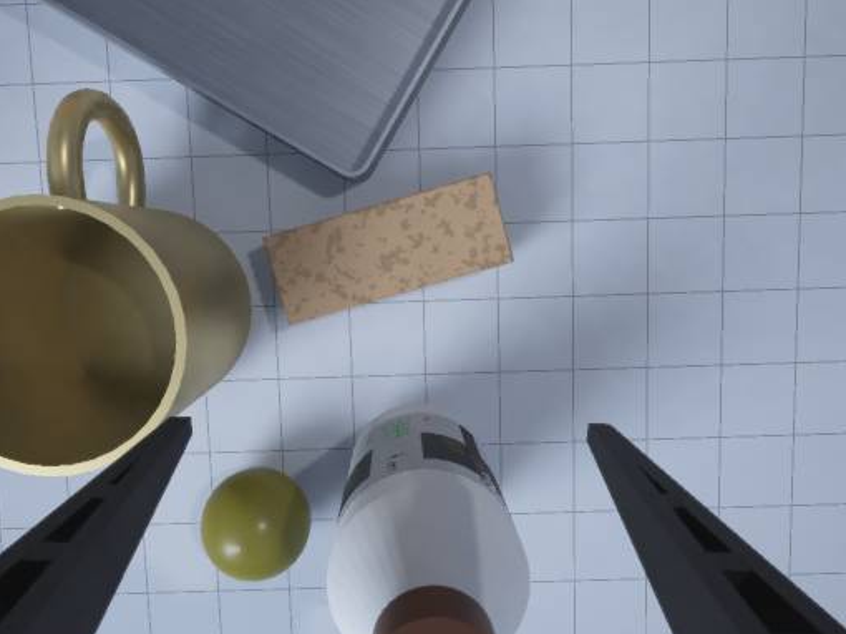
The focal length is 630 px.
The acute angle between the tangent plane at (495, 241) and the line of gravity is 90°.
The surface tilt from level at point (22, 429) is 90°.
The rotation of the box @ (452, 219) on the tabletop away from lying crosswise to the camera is 16°.
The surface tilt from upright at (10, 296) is 0°.
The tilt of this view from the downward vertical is 7°.
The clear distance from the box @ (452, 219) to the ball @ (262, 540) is 6.0 cm.
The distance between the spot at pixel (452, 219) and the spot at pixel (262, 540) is 13.5 cm.
